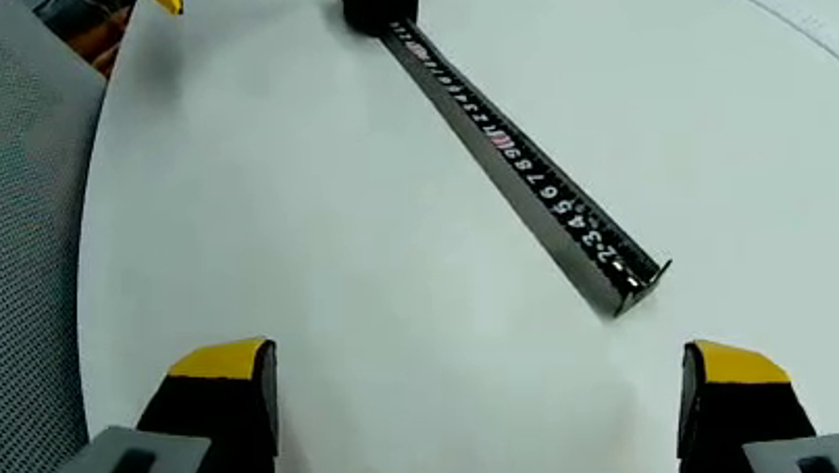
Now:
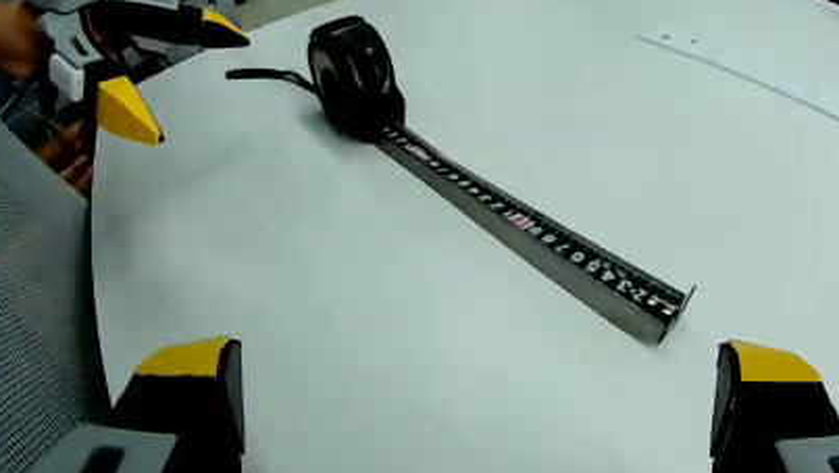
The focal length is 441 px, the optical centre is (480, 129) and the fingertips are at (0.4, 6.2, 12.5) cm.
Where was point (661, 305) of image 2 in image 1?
[627, 274]
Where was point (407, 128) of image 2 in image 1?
[416, 26]
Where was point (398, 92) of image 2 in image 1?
out of view
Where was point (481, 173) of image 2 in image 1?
[475, 81]
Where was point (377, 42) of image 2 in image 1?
out of view
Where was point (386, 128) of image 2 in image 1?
[394, 23]
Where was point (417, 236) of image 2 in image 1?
[402, 141]
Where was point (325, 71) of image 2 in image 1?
out of view
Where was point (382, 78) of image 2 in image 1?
out of view
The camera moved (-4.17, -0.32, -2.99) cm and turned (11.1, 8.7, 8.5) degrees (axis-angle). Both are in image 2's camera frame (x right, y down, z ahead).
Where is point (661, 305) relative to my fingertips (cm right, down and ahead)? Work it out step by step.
Same point in image 1: (627, 274)
Lens distortion: too large to triangulate
Depth by eye ~ 18.6 cm
Right of the camera ~ 8.6 cm
Down from the camera ~ 8.4 cm
From the fingertips = (right, down, depth) - fingertips = (8.6, 8.4, 18.6) - (0.4, 6.2, 12.5) = (8.2, 2.2, 6.1) cm
Between the fingers? no
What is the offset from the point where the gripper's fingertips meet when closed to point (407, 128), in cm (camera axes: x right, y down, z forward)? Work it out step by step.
Same point in image 1: (416, 26)
Lens distortion: small
With the camera's turn undone = (416, 26) rotated by (-11.1, -8.7, -8.5) degrees = (339, 127)
Shift in x = 339 - 407 = -68 px
Pixels from centre = 339 - 480 = -141 px
Depth = (focal length * move right - pixels from centre * move ahead) / shift = (441 * (-4.17) - (-141) * (-2.99)) / (-68) = (-1838.97 - 421.59) / (-68) = -2260.56 / (-68) = 33.2 cm
Right of the camera = (x - centre x) * depth / focal length = (407 - 480) * 33.2 / 441 = -5.5 cm
Down from the camera = (y - centre y) * depth / focal length = (128 - 129) * 33.2 / 441 = -0.1 cm
From the fingertips = (right, down, depth) - fingertips = (-5.5, -0.1, 33.2) - (0.4, 6.2, 12.5) = (-5.9, -6.3, 20.7) cm
Between the fingers? no
